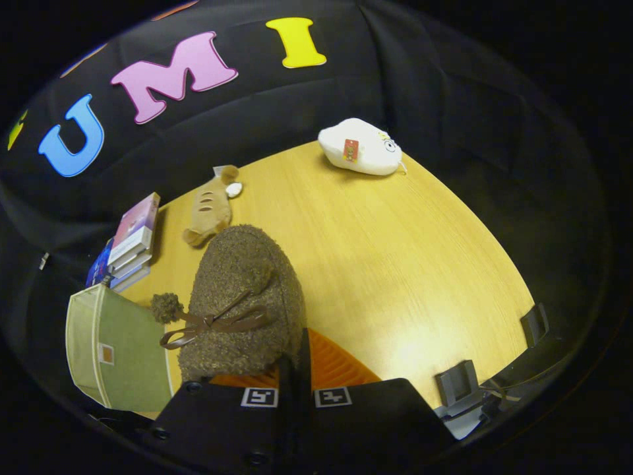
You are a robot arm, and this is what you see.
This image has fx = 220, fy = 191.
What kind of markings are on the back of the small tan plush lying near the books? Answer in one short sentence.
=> It has a row of short, light-coloured stripes.
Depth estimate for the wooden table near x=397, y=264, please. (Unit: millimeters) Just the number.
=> 332
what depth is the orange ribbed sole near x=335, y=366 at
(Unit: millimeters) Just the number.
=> 89
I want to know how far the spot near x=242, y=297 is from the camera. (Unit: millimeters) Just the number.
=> 119
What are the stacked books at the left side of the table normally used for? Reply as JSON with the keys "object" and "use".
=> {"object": "books", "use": "reading"}
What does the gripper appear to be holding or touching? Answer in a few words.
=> A fuzzy brown item with a bow
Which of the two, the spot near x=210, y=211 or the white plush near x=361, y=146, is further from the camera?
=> spot near x=210, y=211
